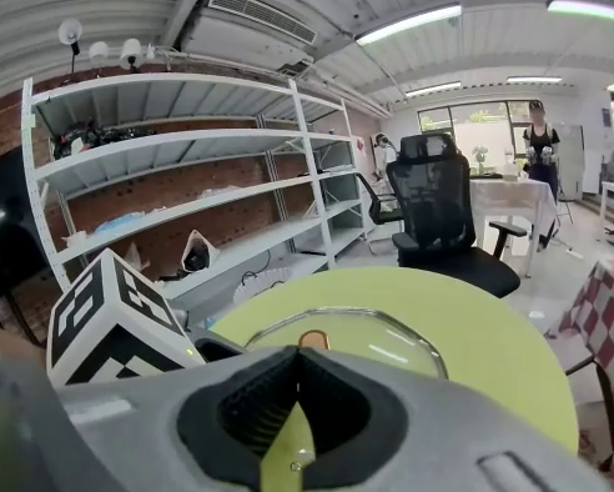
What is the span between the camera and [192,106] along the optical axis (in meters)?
1.239

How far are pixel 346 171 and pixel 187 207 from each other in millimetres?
1855

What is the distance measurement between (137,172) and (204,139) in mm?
673

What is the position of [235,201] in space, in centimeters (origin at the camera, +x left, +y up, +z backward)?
(75.7, 47.7, -190.3)

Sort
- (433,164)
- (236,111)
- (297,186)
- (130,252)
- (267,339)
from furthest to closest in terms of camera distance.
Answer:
(297,186) > (236,111) > (433,164) > (130,252) > (267,339)

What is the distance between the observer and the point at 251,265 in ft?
6.748

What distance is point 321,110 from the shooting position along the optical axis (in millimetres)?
2139

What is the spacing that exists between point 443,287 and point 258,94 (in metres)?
1.923

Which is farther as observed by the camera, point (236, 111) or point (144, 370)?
point (236, 111)

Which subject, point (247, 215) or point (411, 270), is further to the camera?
point (247, 215)

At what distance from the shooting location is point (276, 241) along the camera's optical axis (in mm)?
1514

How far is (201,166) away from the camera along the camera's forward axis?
1580mm

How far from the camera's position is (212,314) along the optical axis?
1449 mm

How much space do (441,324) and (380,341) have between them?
10.6 centimetres

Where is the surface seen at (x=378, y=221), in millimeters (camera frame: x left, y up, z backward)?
(-813, 278, -2082)

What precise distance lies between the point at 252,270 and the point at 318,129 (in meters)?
2.316

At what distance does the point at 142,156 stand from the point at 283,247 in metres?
1.777

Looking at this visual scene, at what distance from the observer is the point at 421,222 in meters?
1.045

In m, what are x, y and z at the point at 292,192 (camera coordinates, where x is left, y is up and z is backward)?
(0.187, 0.709, -2.470)

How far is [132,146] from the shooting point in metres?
0.701

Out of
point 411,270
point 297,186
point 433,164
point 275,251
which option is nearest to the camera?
point 411,270

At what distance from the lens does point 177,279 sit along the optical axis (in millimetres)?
1045
